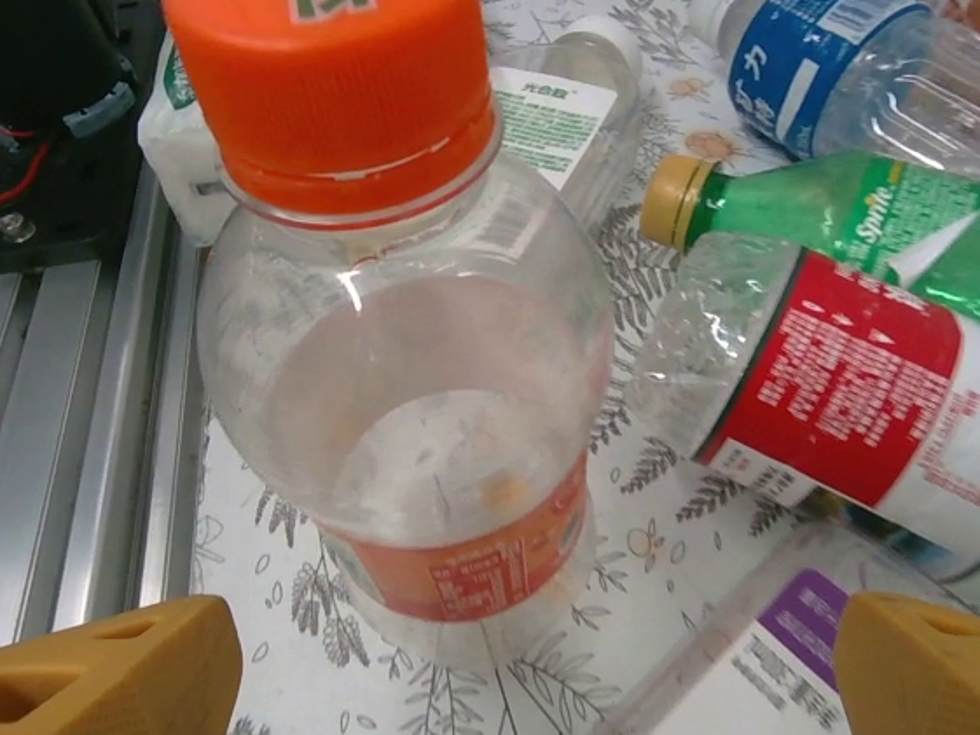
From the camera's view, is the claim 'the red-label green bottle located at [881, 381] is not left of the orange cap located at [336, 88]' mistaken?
No
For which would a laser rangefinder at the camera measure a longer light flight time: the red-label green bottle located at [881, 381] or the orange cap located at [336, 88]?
The red-label green bottle
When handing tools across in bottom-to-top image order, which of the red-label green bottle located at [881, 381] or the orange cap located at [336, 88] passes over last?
The orange cap
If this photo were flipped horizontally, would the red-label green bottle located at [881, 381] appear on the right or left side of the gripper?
Left
